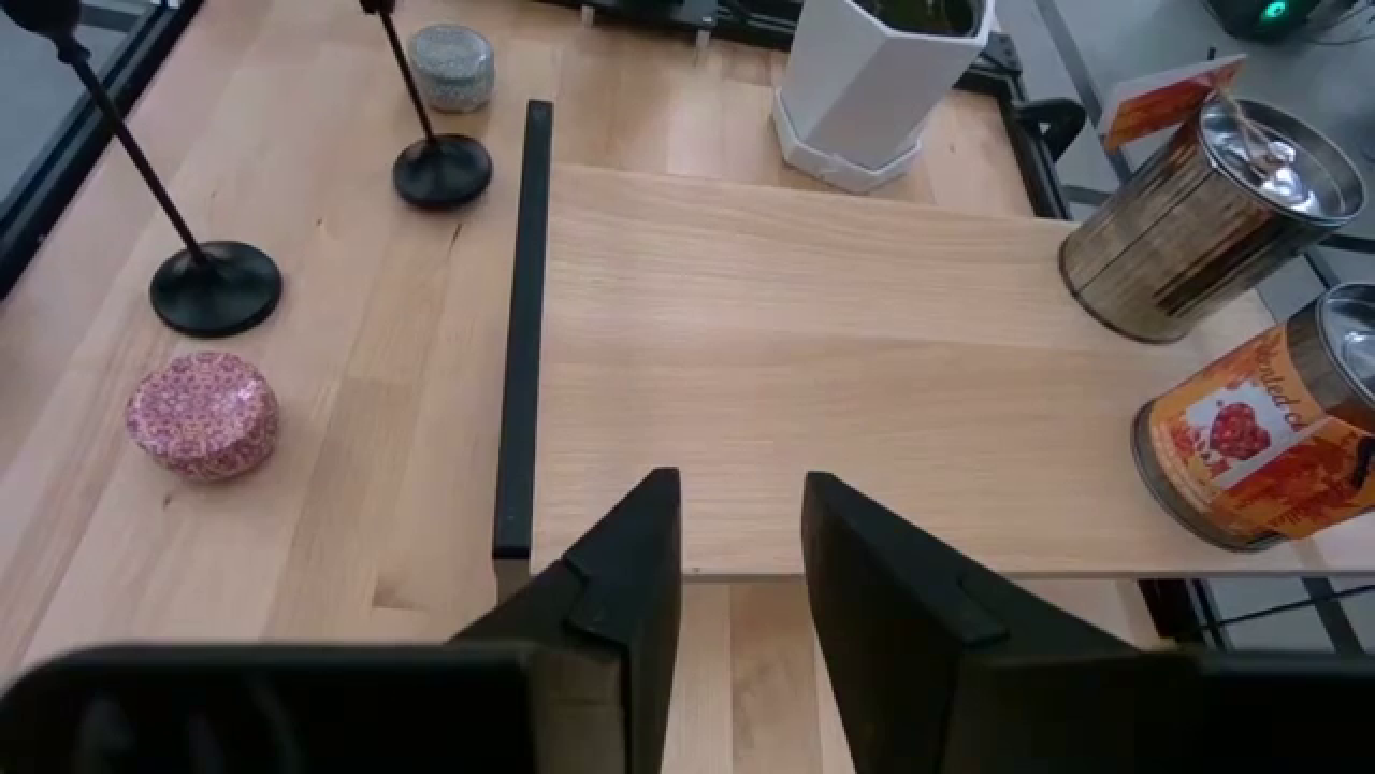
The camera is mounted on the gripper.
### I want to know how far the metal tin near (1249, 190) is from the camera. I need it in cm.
Approximately 28.9 cm.

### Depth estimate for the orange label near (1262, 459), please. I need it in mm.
Approximately 256 mm.

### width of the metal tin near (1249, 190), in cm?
Approximately 7.3 cm.

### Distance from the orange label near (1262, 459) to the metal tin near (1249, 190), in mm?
Approximately 116 mm.

